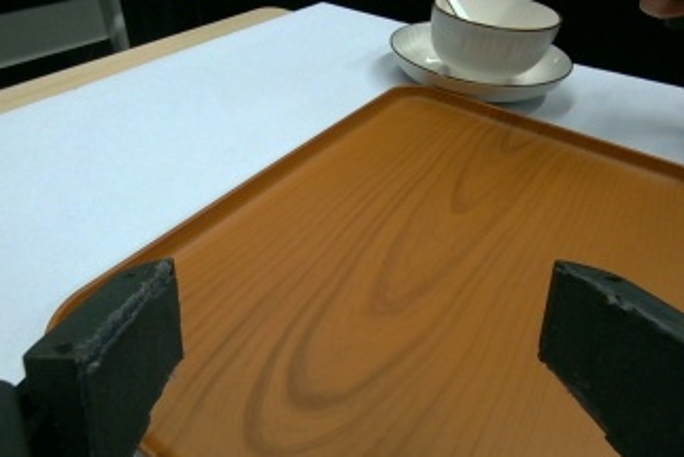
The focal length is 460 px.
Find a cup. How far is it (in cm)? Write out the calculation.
Location: (493, 43)
Opposite edges: (432, 40), (553, 40)
Span in pixels = 553 - 432 = 121 px
True span ≈ 10.6 cm
Depth = focal length · true span / span in pixels = 460 · 10.6 / 121 = 40.3 cm
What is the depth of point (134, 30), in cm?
187.8
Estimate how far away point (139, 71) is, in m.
0.453
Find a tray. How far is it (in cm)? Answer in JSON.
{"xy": [362, 396], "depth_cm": 20.2}
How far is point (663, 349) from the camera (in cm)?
7.1
